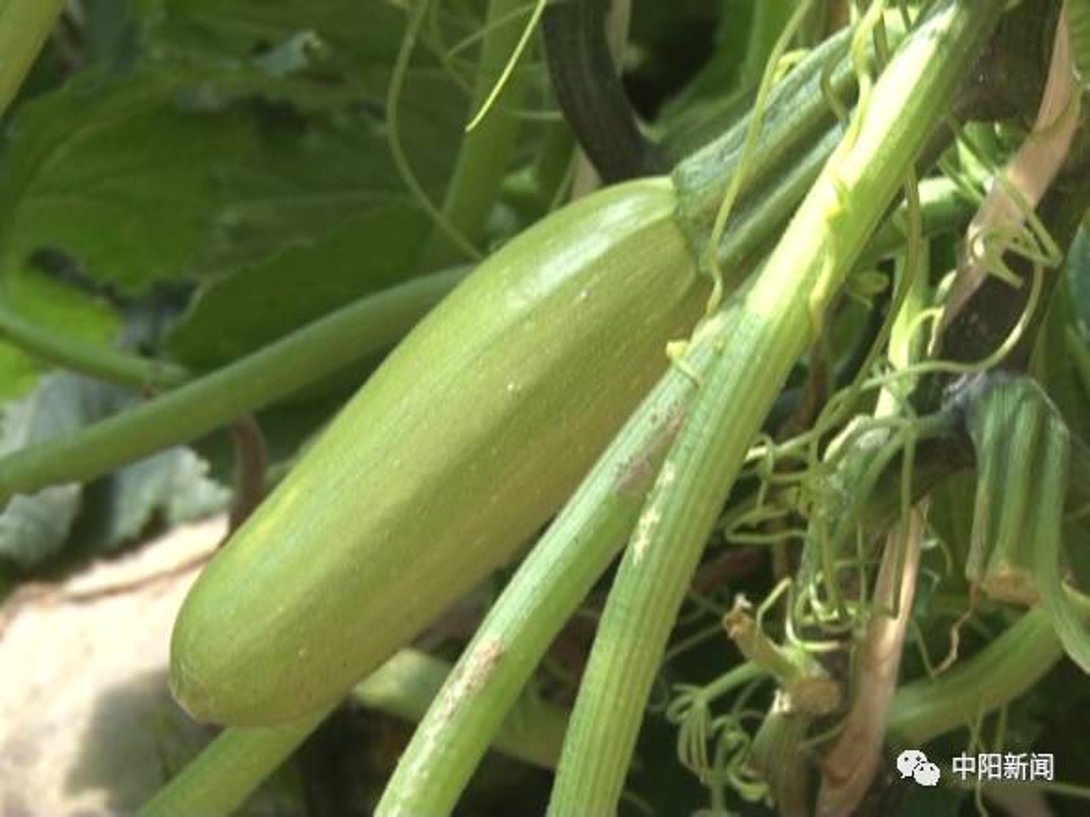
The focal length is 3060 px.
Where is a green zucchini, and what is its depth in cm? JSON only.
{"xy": [442, 460], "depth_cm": 85.6}
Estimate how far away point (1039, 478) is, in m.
0.846
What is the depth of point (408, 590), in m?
0.863
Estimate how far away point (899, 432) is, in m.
0.879
